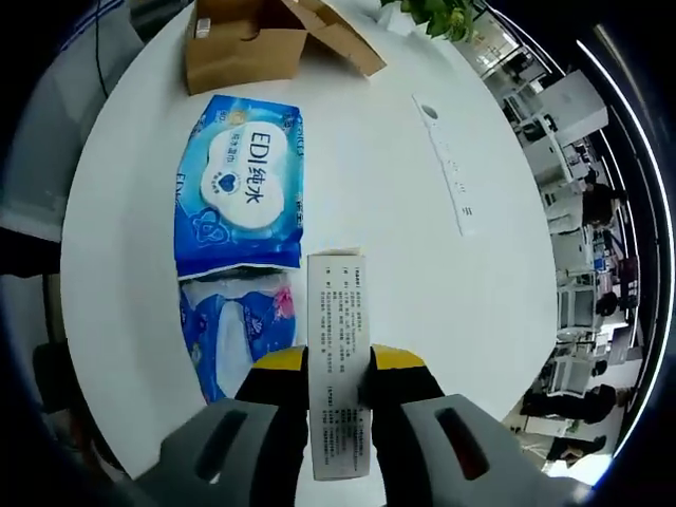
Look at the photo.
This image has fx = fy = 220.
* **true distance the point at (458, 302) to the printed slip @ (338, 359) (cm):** 25.5
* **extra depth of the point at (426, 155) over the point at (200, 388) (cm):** 16.0
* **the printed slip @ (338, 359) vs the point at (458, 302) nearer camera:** printed slip @ (338, 359)
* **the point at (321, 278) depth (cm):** 10.2
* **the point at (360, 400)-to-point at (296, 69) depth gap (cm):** 15.7
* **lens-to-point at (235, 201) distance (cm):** 15.9
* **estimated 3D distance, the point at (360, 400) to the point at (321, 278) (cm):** 6.0
